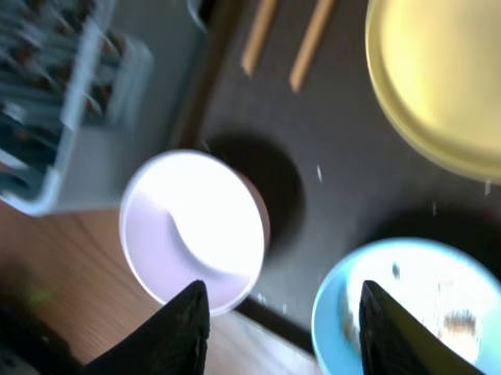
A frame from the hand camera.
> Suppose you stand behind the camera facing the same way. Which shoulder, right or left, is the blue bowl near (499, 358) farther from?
left
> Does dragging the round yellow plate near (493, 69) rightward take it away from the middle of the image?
yes
